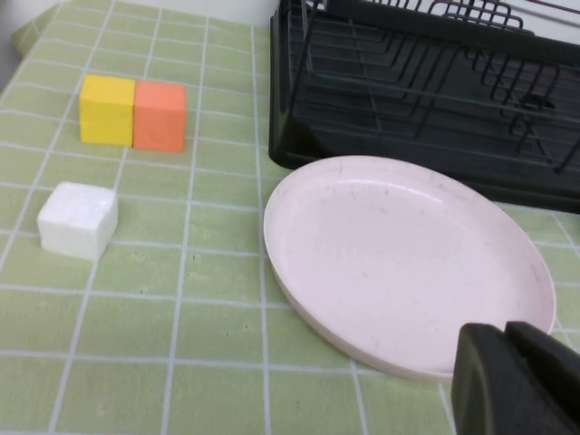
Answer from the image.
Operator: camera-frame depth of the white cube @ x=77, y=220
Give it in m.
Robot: about 0.308 metres
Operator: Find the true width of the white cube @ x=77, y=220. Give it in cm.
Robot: about 4.3 centimetres
